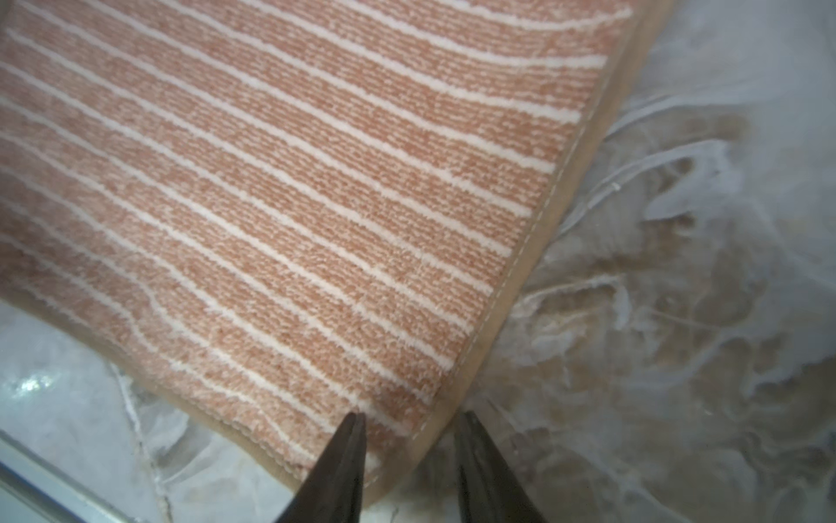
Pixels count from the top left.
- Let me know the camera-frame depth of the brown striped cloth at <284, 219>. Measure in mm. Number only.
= 111
